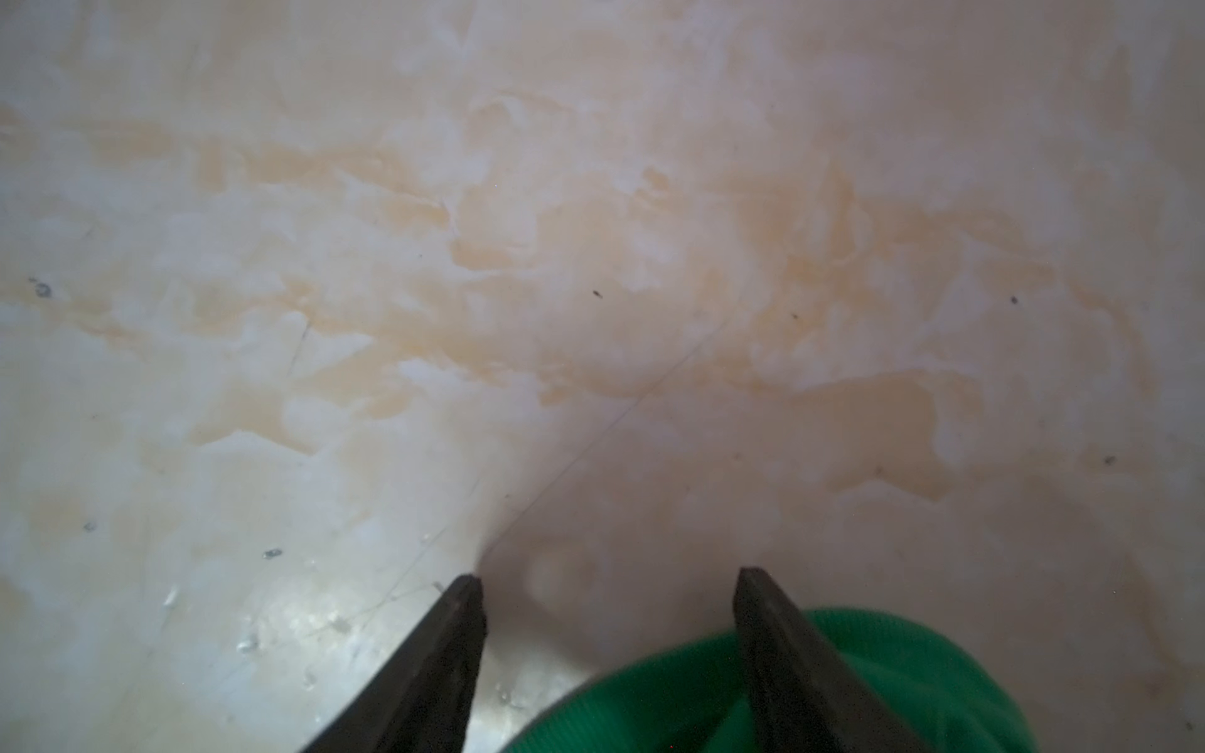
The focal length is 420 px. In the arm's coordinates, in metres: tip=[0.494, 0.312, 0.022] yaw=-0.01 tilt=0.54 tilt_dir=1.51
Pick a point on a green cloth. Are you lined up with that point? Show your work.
Green cloth: pixel (667, 704)
Where the gripper would land: (604, 598)
Error right in the picture ≈ 0.014 m
Error up in the picture ≈ -0.020 m
Picture right, in the arm's axes = (cos(yaw), sin(yaw)) = (cos(-0.01), sin(-0.01)) = (1.000, -0.010)
Picture up, in the arm's axes = (-sin(yaw), cos(yaw)) = (0.010, 1.000)
Move = error right × picture right + error up × picture up = 0.014 × (1.000, -0.010) + (-0.020) × (0.010, 1.000) = (0.014, -0.020) m
Target = tip + move = (0.494, 0.312) + (0.014, -0.020) = (0.508, 0.292) m
Distance to move = √(0.014² + (-0.020)²) = 0.024 m
Lined up (within 0.02 m)? 0.024 ≥ 0.02, so no
